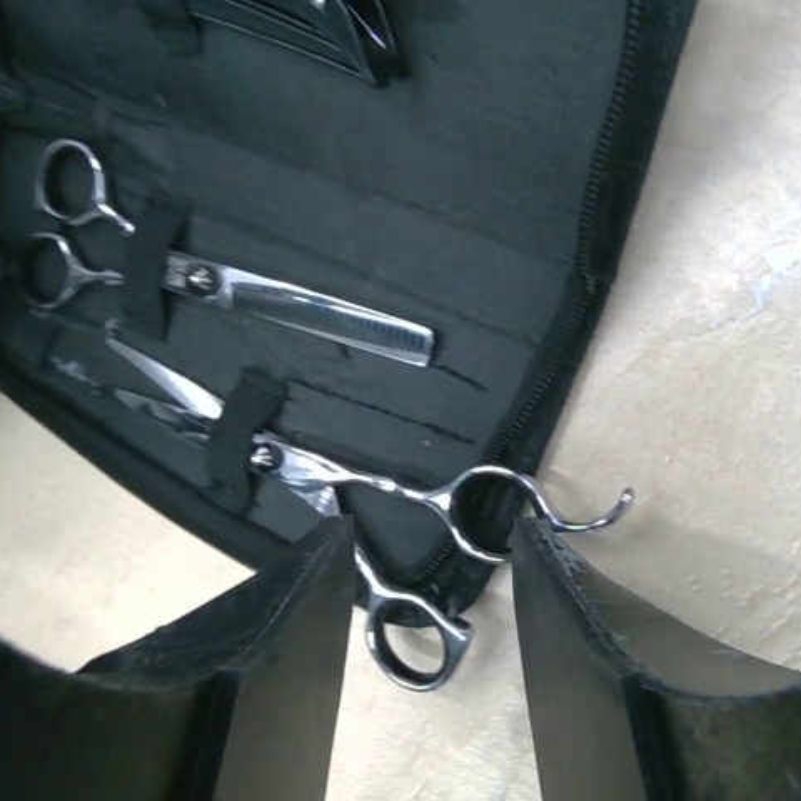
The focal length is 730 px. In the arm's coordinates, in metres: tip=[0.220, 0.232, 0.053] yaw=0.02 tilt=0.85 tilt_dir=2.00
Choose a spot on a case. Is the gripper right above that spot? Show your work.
Case: pixel (382, 151)
Going straight down, the gripper lands at: (492, 507)
Offset right in the image ≈ -0.027 m
Offset up in the image ≈ 0.089 m
Image right, in the arm's axes = (cos(yaw), sin(yaw)) = (cos(0.02), sin(0.02)) = (1.000, 0.020)
Image up, in the arm's axes = (-sin(yaw), cos(yaw)) = (-0.020, 1.000)
Move = offset right × image right + offset up × image up = -0.027 × (1.000, 0.020) + 0.089 × (-0.020, 1.000) = (-0.029, 0.088) m
New position = tip + move = (0.220, 0.232) + (-0.029, 0.088) = (0.191, 0.320) m
Distance to move = √((-0.029)² + 0.088²) = 0.093 m
Lined up (within 0.02 m)? 0.093 ≥ 0.02, so no
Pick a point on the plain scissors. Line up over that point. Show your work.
Plain scissors: pixel (309, 474)
Going straight down, the gripper lands at: (492, 507)
Offset right in the image ≈ -0.052 m
Offset up in the image ≈ 0.005 m
Image right, in the arm's axes = (cos(yaw), sin(yaw)) = (cos(0.02), sin(0.02)) = (1.000, 0.020)
Image up, in the arm's axes = (-sin(yaw), cos(yaw)) = (-0.020, 1.000)
Move = offset right × image right + offset up × image up = -0.052 × (1.000, 0.020) + 0.005 × (-0.020, 1.000) = (-0.052, 0.004) m
New position = tip + move = (0.220, 0.232) + (-0.052, 0.004) = (0.168, 0.236) m
Distance to move = √((-0.052)² + 0.004²) = 0.052 m
Lined up already (within 0.02 m)? 0.052 ≥ 0.02, so no
